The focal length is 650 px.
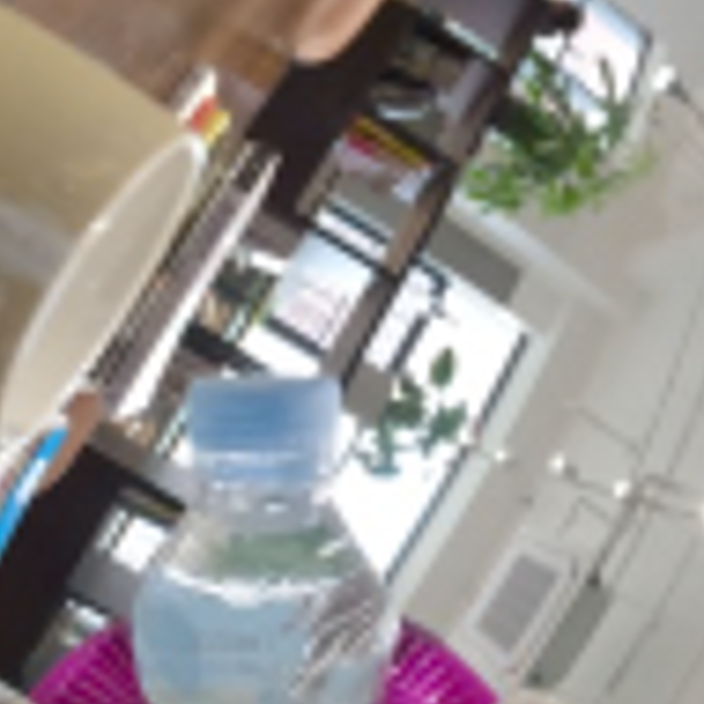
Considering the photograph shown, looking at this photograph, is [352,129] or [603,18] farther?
[603,18]

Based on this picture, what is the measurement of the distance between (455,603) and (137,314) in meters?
6.343

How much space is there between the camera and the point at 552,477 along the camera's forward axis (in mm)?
6055

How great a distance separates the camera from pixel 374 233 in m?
6.178

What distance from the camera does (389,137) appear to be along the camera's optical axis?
67.13 inches

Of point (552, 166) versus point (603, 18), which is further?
point (603, 18)

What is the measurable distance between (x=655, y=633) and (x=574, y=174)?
3313 millimetres

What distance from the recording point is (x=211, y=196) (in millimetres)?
463

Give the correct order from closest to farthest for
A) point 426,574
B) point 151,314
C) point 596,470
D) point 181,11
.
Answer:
point 181,11 → point 151,314 → point 596,470 → point 426,574

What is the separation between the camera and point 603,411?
19.269ft

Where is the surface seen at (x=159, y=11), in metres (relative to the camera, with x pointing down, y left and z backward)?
(-0.179, 0.095, -0.294)

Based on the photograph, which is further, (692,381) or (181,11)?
(692,381)

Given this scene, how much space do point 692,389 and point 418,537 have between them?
3179 millimetres

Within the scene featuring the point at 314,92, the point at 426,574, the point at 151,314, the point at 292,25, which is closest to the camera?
the point at 151,314

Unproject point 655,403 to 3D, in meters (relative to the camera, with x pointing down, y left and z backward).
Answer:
(0.446, -2.679, -5.213)

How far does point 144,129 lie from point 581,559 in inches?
149.91

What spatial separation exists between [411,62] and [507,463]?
201.91 inches

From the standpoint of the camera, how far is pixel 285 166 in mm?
1620

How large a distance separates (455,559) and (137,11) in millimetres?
6397

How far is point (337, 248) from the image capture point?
5.429 ft

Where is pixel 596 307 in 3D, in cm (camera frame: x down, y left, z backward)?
(-45.8, -260.4, -651.1)

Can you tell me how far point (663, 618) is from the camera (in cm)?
375.0

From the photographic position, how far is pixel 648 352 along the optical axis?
5.686m
